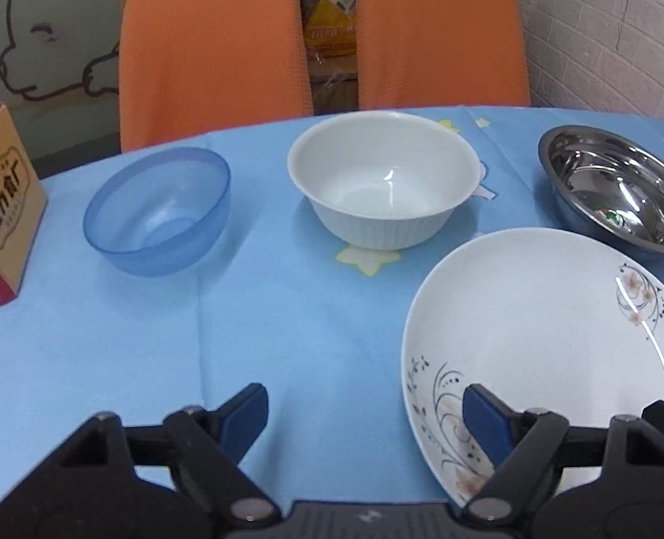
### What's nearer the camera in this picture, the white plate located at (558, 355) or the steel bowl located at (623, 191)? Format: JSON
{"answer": "white plate"}

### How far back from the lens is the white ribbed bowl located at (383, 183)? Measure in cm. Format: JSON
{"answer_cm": 29.0}

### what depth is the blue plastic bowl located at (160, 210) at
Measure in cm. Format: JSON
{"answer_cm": 28.3}

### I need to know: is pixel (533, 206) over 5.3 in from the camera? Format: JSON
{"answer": true}

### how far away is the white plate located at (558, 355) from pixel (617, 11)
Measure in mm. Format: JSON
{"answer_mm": 809}

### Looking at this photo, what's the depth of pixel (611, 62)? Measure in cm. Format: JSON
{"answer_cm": 61.8}

